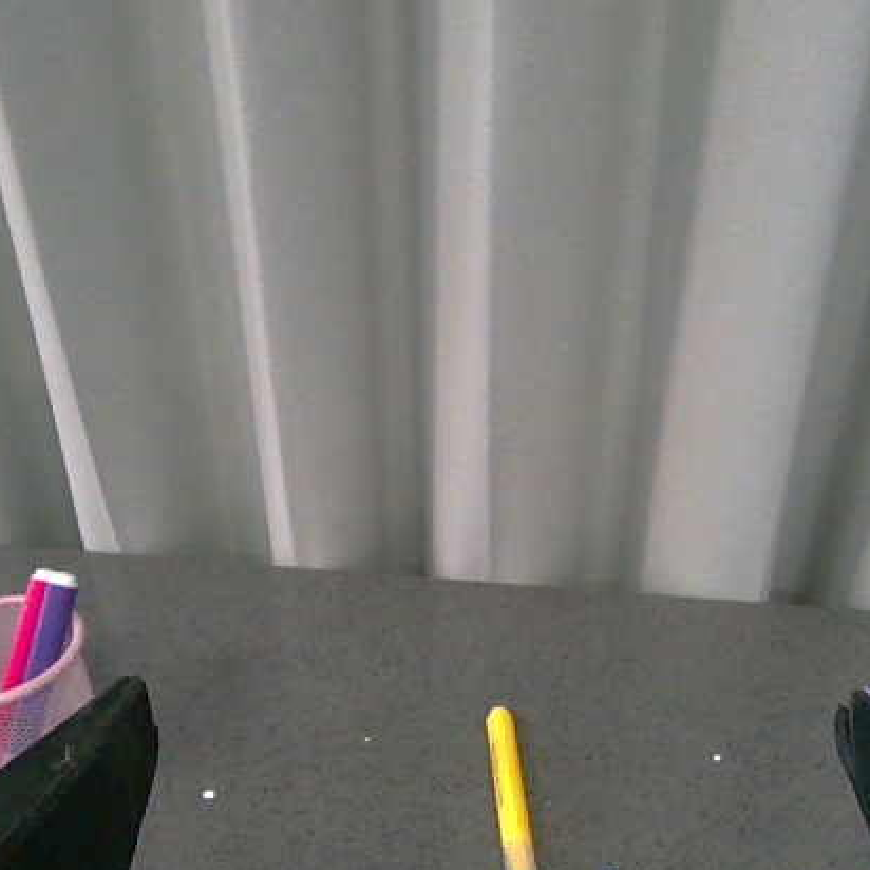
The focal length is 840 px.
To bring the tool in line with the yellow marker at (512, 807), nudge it right.
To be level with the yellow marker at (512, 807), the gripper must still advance 22.9 cm.
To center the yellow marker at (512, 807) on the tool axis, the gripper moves 4.1 cm right and 28.3 cm down.
